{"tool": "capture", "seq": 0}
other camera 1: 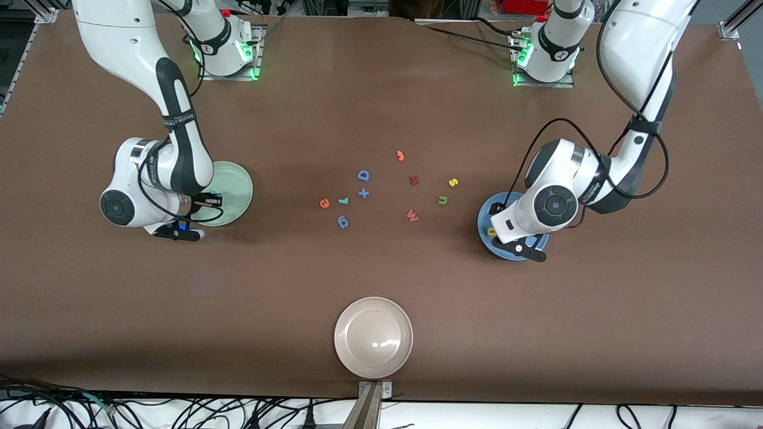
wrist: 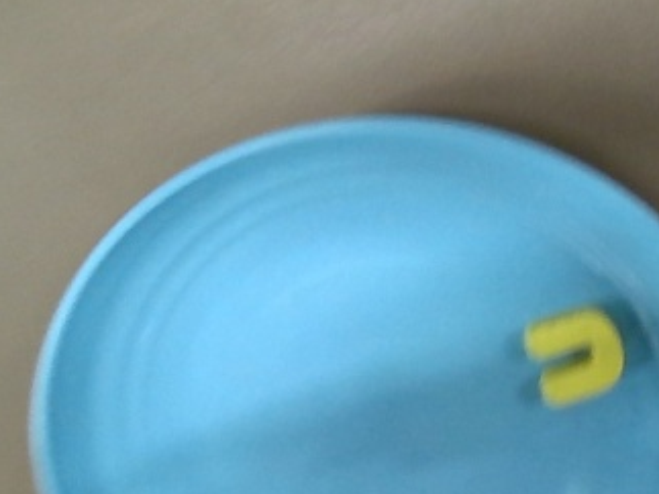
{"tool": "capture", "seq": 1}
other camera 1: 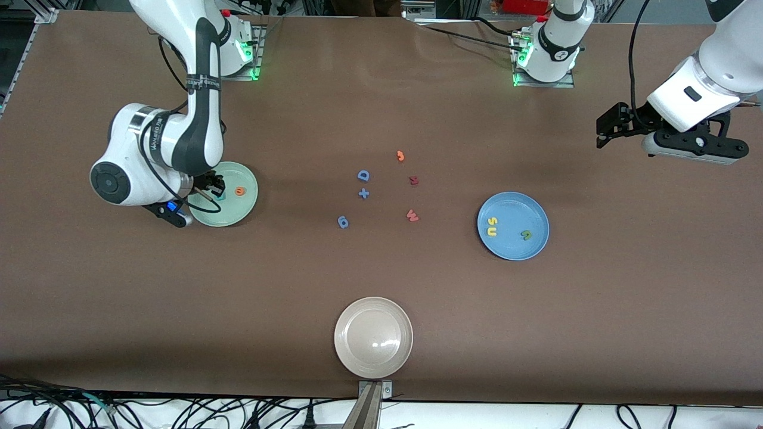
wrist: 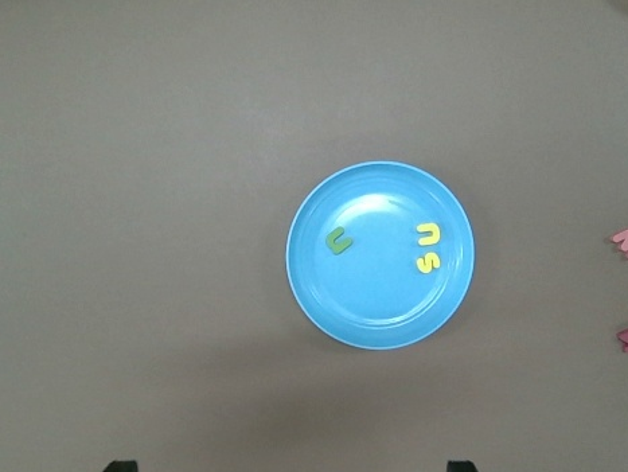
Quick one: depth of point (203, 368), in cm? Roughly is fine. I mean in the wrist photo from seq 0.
23
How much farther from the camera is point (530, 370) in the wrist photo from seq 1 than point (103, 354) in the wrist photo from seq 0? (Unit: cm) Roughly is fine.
35
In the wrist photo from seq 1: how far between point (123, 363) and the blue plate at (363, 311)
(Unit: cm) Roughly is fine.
27
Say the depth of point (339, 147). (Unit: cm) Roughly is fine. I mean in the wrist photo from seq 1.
56
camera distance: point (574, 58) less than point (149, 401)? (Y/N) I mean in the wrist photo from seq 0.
Y
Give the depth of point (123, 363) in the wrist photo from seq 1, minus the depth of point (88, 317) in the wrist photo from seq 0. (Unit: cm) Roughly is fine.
36
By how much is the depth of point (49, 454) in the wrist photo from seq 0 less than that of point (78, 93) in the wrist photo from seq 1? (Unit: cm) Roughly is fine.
34
